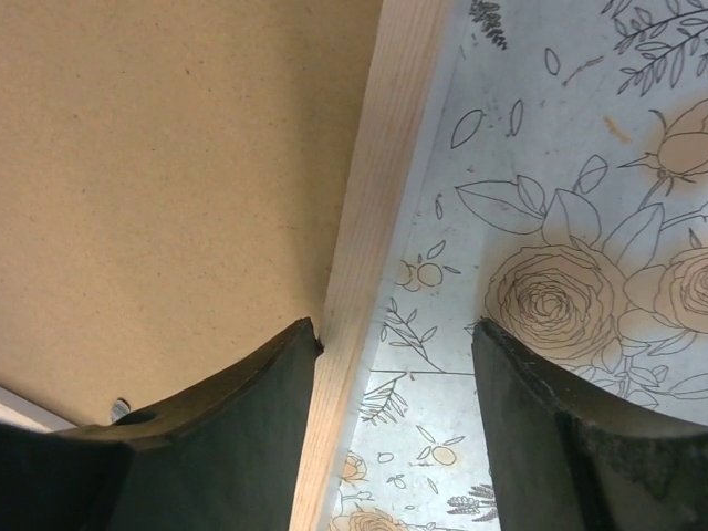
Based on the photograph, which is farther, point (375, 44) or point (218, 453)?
point (375, 44)

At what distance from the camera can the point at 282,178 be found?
0.148 meters

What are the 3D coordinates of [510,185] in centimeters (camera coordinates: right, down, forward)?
(4.3, -2.2, 12.7)

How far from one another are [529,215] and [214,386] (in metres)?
0.090

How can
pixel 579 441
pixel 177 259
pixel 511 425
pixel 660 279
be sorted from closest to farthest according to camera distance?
pixel 579 441 → pixel 511 425 → pixel 660 279 → pixel 177 259

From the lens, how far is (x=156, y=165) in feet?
0.536

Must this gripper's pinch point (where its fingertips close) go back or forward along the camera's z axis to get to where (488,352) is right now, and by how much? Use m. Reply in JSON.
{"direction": "back", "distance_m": 0.025}

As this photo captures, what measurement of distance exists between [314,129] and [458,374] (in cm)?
9.1

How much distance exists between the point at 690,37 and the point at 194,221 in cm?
14.9

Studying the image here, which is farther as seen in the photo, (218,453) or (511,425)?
(511,425)

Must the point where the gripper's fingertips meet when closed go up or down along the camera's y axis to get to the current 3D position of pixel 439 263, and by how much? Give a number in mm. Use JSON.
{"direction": "up", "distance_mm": 21}

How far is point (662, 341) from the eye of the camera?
127 millimetres

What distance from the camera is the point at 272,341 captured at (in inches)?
4.73

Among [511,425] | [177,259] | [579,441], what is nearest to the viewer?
[579,441]

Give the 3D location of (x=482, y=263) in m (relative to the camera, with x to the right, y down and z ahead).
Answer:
(0.038, 0.000, 0.140)

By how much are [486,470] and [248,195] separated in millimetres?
130

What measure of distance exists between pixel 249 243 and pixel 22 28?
98 millimetres

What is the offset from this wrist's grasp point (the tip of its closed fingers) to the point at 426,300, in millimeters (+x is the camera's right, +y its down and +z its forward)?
(11, -9, 4)

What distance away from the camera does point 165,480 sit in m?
0.057

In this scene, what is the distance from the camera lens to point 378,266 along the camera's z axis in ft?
0.480

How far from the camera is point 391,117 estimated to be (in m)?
0.126

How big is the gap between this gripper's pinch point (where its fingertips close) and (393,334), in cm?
1.6

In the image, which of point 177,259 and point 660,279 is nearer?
point 660,279

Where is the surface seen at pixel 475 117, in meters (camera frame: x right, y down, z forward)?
(0.032, -0.039, 0.124)

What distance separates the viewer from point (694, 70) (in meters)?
0.100

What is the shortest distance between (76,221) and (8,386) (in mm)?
132

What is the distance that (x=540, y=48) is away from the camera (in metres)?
0.111
